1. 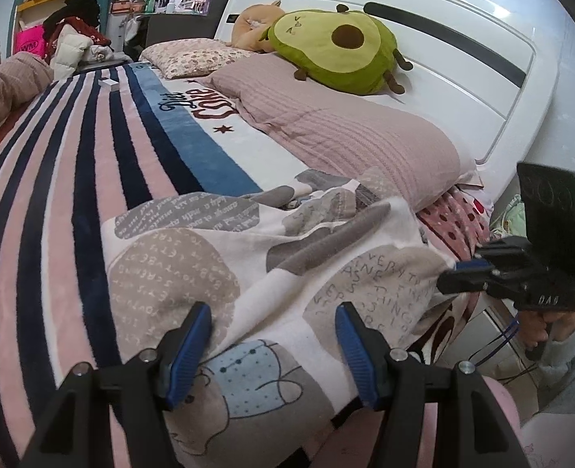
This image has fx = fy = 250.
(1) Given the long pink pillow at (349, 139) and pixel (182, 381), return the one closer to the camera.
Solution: pixel (182, 381)
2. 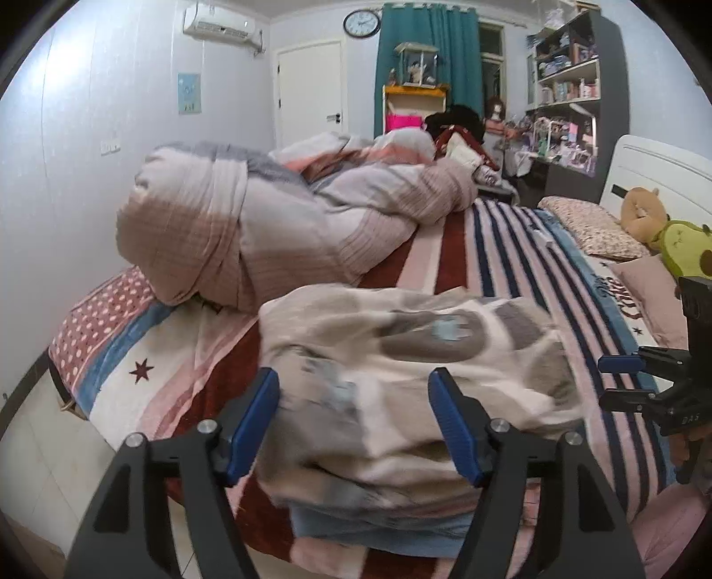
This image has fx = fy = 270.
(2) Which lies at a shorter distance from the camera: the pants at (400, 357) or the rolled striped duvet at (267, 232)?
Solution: the pants
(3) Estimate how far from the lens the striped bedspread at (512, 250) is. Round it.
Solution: 73 cm
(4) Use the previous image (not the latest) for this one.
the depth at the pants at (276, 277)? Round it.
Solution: 14 cm
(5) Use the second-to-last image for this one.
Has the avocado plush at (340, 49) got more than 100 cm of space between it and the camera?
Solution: no
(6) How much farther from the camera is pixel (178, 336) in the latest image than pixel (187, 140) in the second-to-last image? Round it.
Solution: 6 cm
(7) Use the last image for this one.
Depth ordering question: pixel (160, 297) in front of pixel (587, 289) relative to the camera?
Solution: yes
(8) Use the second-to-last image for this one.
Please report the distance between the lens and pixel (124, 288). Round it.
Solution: 12 cm
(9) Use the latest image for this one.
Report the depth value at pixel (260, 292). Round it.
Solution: 44 cm
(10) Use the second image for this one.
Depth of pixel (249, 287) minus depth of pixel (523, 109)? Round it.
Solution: -151 cm
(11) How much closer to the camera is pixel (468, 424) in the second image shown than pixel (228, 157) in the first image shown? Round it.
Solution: 27 cm
